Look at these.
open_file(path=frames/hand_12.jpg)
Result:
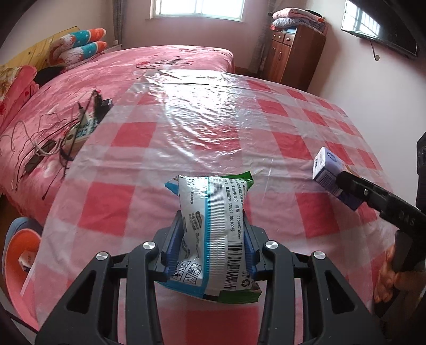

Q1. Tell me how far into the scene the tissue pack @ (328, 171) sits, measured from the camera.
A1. 13.8 cm

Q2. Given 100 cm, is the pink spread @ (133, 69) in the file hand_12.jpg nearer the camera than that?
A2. Yep

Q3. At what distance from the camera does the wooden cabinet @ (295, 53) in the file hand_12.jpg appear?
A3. 102.5 cm

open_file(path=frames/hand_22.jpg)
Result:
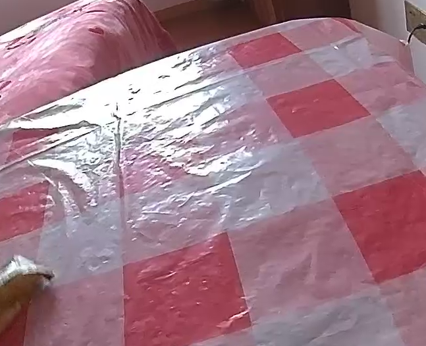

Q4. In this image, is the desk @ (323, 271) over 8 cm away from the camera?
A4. Yep

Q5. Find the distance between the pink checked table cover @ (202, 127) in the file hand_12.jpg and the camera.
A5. 22.2 cm

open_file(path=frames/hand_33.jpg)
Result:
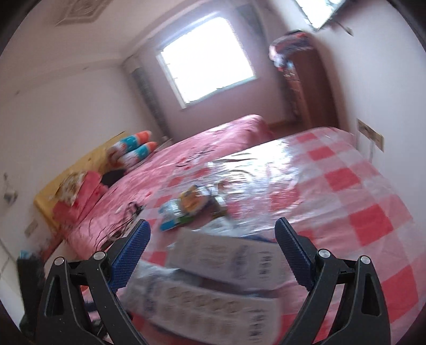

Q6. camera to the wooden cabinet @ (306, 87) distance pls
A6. 117.6 cm

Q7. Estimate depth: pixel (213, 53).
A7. 222.2 cm

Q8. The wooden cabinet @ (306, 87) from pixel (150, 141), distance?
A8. 218.8 cm

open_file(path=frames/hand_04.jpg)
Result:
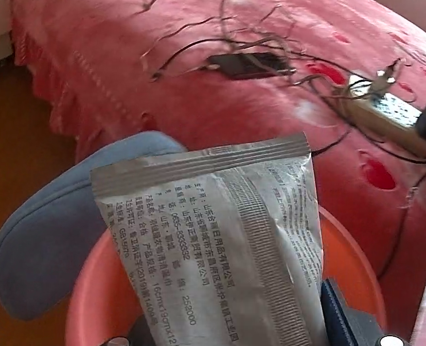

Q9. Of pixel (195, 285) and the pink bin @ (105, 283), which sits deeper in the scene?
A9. The pink bin @ (105, 283)

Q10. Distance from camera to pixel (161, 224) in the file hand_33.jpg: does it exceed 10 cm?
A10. Yep

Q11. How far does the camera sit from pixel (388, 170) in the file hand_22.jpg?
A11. 21.1 cm

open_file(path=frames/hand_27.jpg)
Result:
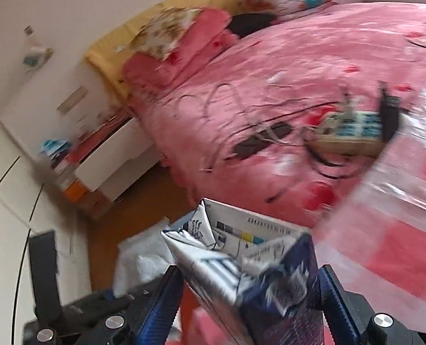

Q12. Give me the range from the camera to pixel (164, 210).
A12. 143.3 cm

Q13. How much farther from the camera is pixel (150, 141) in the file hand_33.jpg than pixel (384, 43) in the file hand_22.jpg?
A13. 204.2 cm

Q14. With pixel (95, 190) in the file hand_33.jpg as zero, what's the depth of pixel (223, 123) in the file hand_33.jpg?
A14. 125.5 cm

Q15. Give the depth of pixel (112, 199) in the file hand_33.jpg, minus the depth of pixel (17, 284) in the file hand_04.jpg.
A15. 103.3 cm

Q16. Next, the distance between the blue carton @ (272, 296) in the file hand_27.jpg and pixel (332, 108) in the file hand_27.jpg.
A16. 55.6 cm

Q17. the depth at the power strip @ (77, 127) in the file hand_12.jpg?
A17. 31.2 cm

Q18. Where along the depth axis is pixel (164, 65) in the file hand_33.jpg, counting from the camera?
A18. 250.6 cm

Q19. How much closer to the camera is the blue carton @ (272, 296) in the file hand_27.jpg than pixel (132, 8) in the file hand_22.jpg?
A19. 130.6 cm

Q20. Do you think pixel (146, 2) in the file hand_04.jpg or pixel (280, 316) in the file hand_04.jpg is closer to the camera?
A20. Pixel (280, 316) in the file hand_04.jpg

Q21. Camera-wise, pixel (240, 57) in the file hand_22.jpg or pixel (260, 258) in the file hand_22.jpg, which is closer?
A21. Pixel (260, 258) in the file hand_22.jpg

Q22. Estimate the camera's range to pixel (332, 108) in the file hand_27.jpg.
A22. 53.5 cm

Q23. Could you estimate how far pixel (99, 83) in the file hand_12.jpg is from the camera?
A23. 56.7 cm

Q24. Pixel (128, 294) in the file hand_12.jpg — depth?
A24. 4.3 cm

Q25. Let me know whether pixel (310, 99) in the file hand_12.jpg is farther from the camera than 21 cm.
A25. Yep

